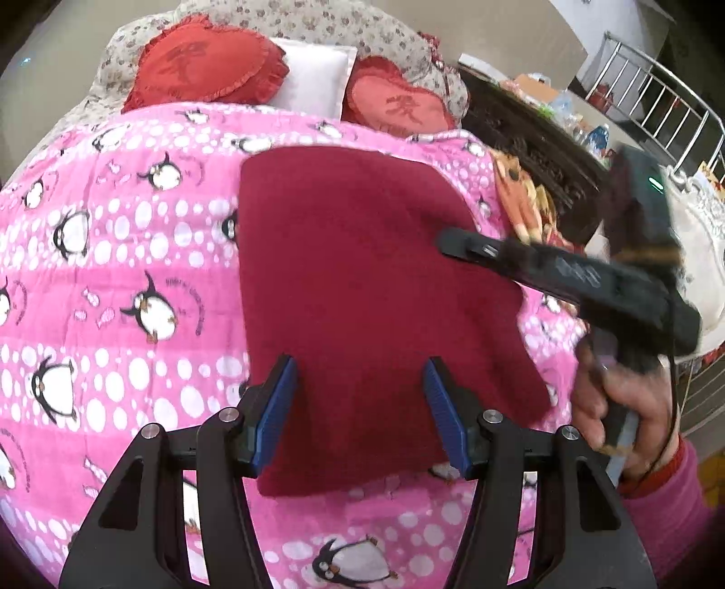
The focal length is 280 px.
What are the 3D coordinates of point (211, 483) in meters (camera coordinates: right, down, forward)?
(-0.032, 0.040, 0.044)

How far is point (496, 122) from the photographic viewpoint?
0.953 m

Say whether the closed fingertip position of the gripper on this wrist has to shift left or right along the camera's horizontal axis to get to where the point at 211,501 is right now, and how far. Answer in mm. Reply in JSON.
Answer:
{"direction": "left", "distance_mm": 30}

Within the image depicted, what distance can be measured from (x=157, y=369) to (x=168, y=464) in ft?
0.461

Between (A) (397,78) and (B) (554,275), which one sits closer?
(B) (554,275)

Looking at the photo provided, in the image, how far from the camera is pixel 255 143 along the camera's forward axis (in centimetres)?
27.5

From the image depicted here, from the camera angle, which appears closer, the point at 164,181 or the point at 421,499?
the point at 421,499

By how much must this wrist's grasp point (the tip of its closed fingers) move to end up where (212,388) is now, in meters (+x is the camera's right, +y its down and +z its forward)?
(-0.103, 0.030, 0.039)

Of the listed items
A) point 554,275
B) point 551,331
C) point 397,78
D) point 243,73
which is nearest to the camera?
point 554,275

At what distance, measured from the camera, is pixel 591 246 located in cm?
52.9

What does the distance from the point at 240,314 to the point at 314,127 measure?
28.1cm

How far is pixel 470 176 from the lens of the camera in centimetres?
49.7

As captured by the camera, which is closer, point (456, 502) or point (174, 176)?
point (456, 502)

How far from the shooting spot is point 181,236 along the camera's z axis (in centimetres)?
20.0

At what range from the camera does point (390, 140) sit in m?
0.397

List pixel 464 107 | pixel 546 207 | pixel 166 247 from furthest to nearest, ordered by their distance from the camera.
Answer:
pixel 464 107 > pixel 546 207 > pixel 166 247

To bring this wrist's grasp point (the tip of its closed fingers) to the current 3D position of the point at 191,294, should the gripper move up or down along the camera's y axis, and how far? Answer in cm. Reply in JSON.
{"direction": "up", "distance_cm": 3.6}

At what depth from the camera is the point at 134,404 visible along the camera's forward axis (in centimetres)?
13.6

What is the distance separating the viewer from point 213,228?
211 millimetres

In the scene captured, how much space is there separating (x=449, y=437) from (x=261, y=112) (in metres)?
0.440

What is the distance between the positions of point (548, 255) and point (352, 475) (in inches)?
5.23

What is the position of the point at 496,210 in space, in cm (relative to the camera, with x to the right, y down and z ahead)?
(27.7, -17.5, 49.5)

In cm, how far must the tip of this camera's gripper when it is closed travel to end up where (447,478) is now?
13.8

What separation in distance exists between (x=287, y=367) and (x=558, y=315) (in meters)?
0.478

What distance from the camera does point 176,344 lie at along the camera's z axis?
17.4cm

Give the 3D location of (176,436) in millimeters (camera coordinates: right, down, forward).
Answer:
(-54, 41, 61)

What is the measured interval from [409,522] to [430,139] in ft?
2.111
